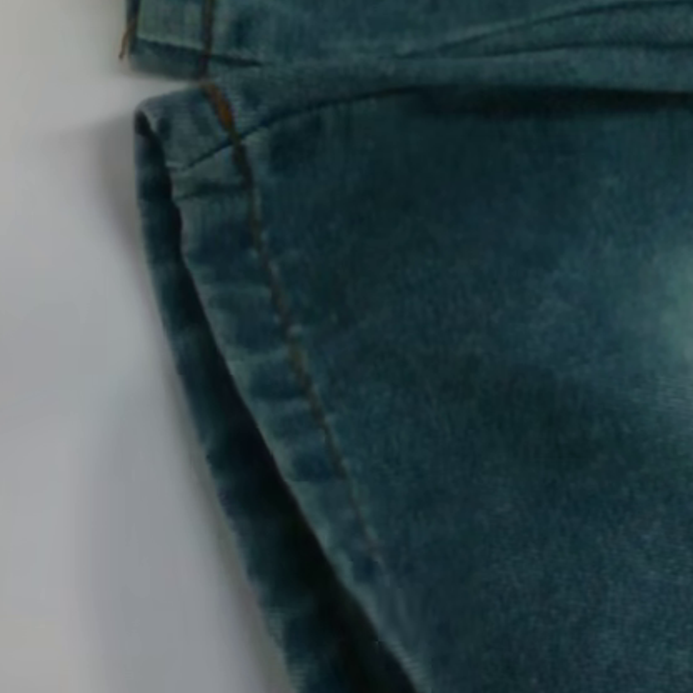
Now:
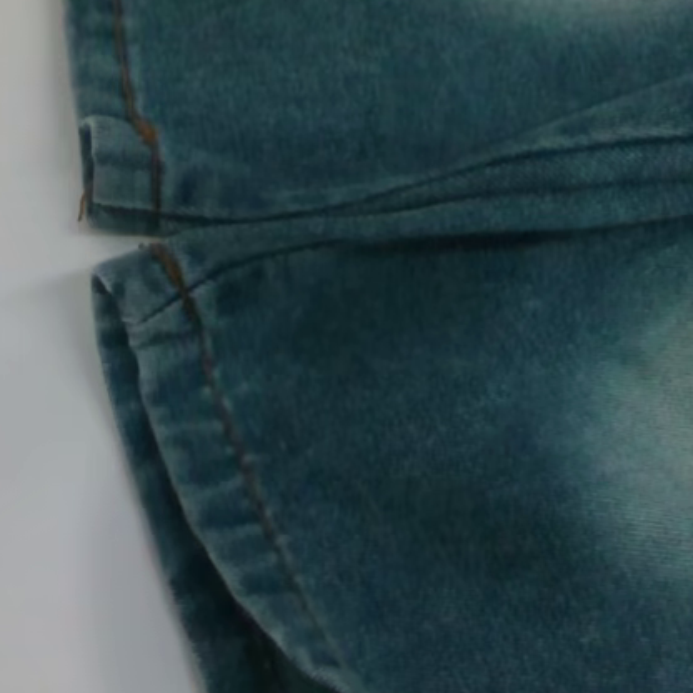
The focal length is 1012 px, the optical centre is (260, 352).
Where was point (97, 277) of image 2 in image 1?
[141, 113]
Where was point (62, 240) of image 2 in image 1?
[100, 83]
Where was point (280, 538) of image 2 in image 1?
[328, 417]
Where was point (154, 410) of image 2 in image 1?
[197, 269]
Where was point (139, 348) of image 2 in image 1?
[182, 199]
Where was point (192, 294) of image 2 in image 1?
[244, 141]
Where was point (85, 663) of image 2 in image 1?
[107, 542]
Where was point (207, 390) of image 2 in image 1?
[254, 253]
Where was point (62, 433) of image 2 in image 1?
[92, 295]
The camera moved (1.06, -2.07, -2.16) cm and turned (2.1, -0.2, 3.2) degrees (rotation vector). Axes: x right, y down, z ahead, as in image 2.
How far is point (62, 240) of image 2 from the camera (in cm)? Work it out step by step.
Same point in image 1: (100, 83)
Lens distortion: small
Without the rotation = (100, 83) rotated by (-2.1, 0.2, -3.2) degrees = (91, 132)
Shift in y = 132 - 240 = -108 px
Pixels from centre = 132 - 352 = -220 px
Depth = (focal length × move down - pixels from centre × move ahead) / shift = (1012 × (-2.07) - (-220) × (-2.16)) / (-108) = (-2094.84 - 475.2) / (-108) = -2570.04 / (-108) = 23.8 cm
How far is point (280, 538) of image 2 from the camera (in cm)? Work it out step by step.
Same point in image 1: (328, 417)
Lens distortion: small
Without the rotation = (328, 417) rotated by (-2.1, 0.2, -3.2) degrees = (336, 450)
Shift in y = 450 - 538 = -88 px
Pixels from centre = 450 - 352 = 98 px
Depth = (focal length × move down - pixels from centre × move ahead) / shift = (1012 × (-2.07) - 98 × (-2.16)) / (-88) = (-2094.84 - (-211.68)) / (-88) = -1883.16 / (-88) = 21.4 cm
